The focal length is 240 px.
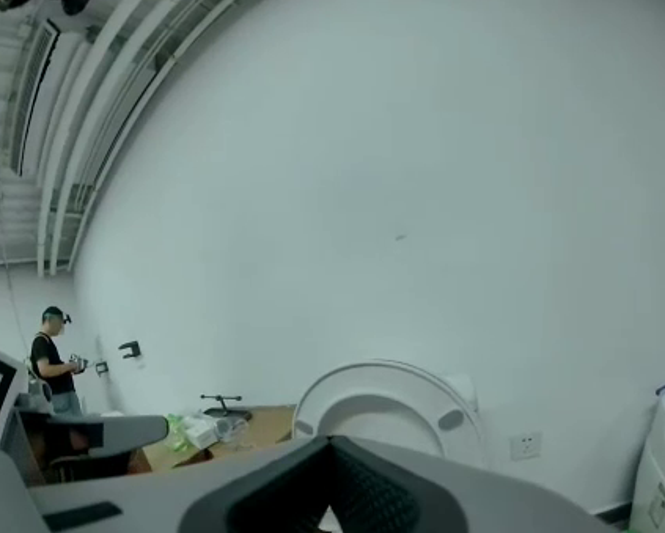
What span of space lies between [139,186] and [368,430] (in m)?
1.748

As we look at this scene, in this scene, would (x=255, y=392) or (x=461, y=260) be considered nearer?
(x=461, y=260)

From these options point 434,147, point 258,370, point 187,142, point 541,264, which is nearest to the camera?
point 541,264

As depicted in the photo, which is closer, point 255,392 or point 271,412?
point 271,412

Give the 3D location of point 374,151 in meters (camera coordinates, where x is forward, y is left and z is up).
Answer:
(0.624, -0.111, 0.309)

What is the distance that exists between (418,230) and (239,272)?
59.7 cm

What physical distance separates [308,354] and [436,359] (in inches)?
14.35

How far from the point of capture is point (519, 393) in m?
0.431

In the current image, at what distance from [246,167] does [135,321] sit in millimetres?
1235

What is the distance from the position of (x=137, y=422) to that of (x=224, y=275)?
76.7 centimetres

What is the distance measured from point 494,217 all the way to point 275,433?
770 mm

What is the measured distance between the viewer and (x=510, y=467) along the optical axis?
40.0cm

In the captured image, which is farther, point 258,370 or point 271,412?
point 258,370

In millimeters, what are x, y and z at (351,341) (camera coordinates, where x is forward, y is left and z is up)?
(621, -52, -204)

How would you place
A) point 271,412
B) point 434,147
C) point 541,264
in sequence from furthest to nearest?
1. point 271,412
2. point 434,147
3. point 541,264

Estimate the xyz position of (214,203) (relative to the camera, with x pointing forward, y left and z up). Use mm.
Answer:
(890, 457, 260)

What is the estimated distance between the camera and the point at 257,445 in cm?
47.8

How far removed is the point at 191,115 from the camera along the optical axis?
102.3 centimetres

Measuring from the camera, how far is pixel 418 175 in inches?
22.57

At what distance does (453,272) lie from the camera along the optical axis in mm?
527

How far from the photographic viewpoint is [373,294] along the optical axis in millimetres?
604

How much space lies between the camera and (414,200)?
576mm

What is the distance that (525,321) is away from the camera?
0.447 metres
